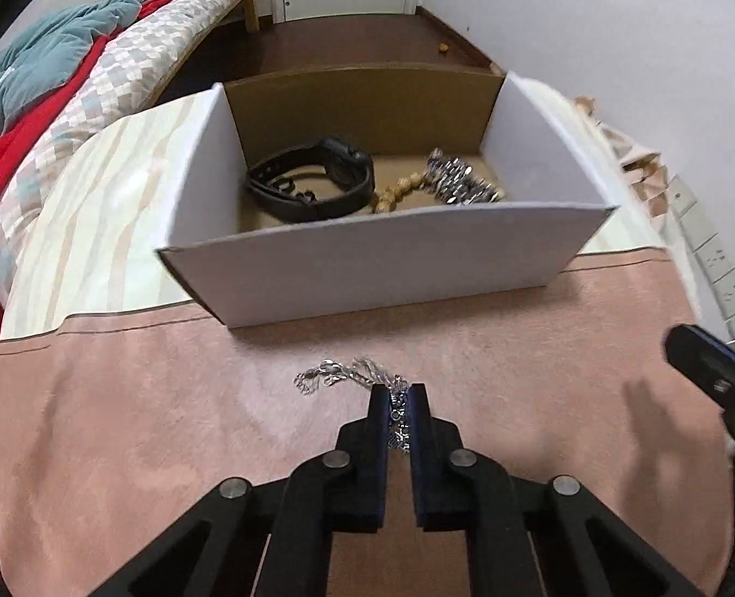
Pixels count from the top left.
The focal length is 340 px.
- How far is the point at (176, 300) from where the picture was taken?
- Around 16.2 centimetres
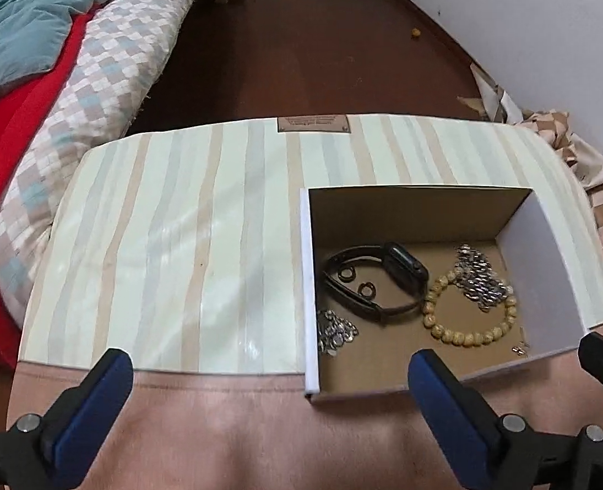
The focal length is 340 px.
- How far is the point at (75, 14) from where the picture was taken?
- Around 44.9 centimetres
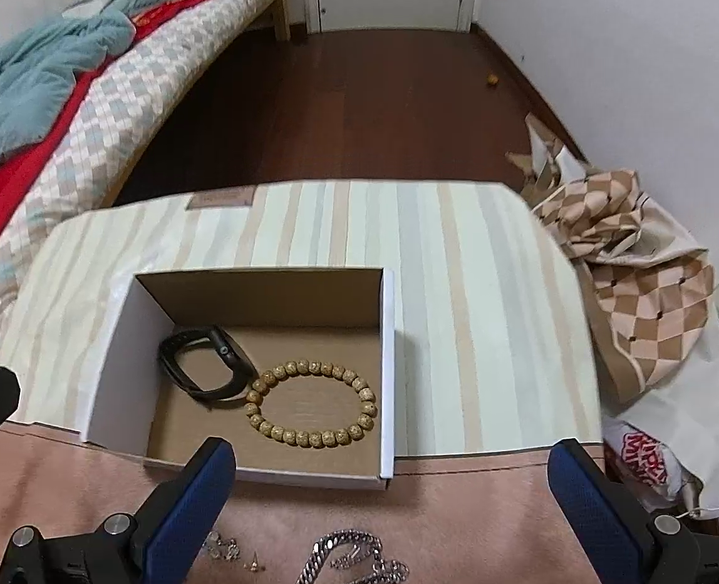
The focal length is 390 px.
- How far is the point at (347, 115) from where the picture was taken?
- Around 124.1 centimetres
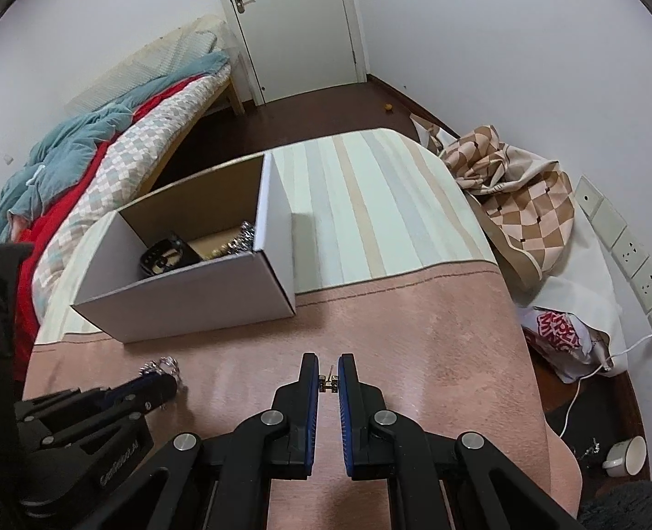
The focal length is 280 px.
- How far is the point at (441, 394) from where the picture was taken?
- Around 14.3 centimetres
